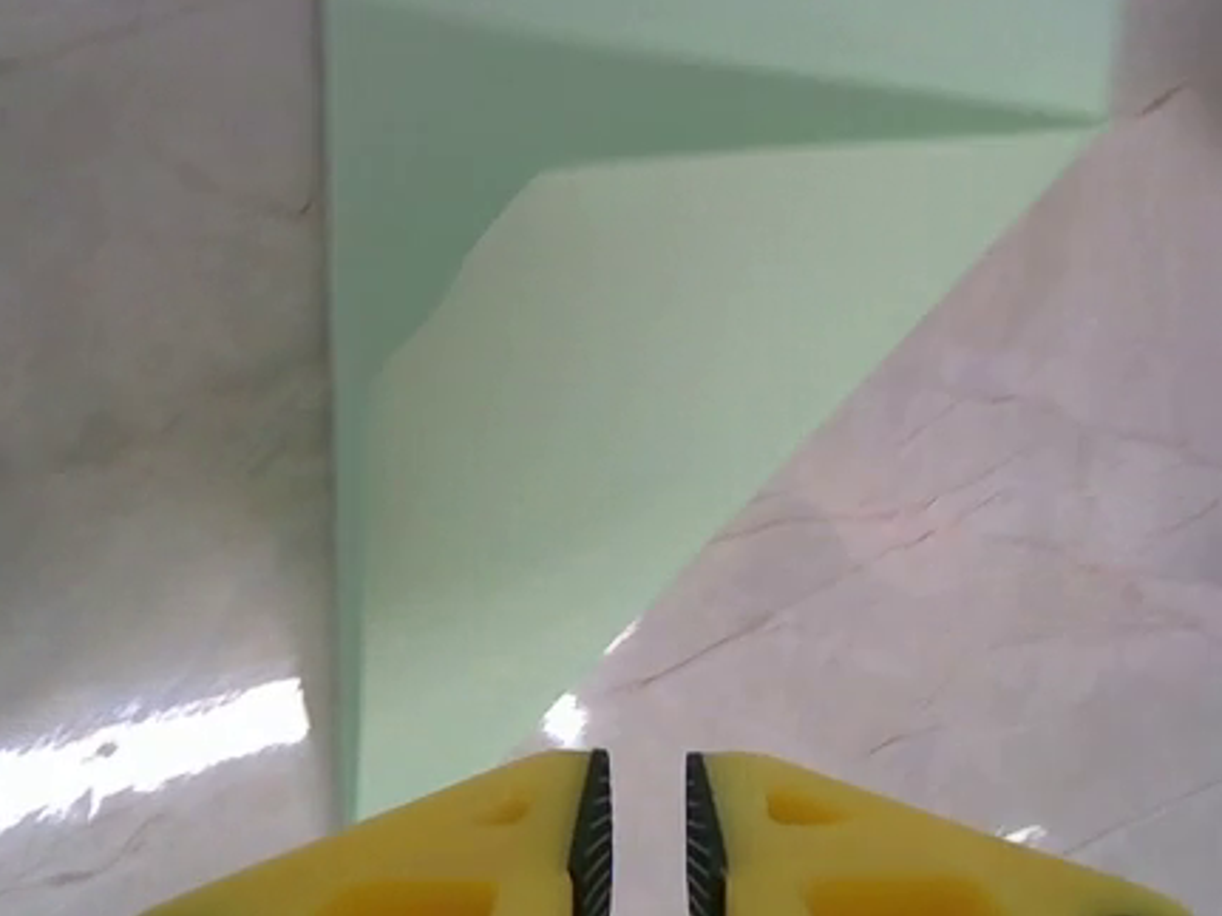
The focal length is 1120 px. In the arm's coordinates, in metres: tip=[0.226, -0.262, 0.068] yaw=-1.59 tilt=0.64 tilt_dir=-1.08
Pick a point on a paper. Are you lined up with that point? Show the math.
Paper: pixel (727, 1)
Going straight down, the gripper lands at: (412, 619)
Offset right in the image ≈ 0.046 m
Offset up in the image ≈ 0.076 m
Image right, in the arm's axes = (cos(yaw), sin(yaw)) = (cos(-1.59), sin(-1.59)) = (-0.019, -1.000)
Image up, in the arm's axes = (-sin(yaw), cos(yaw)) = (1.000, -0.019)
Move = offset right × image right + offset up × image up = 0.046 × (-0.019, -1.000) + 0.076 × (1.000, -0.019) = (0.075, -0.047) m
New position = tip + move = (0.226, -0.262) + (0.075, -0.047) = (0.301, -0.309) m
Distance to move = √(0.075² + (-0.047)²) = 0.089 m
Lined up (within 0.02 m)? 0.089 ≥ 0.02, so no
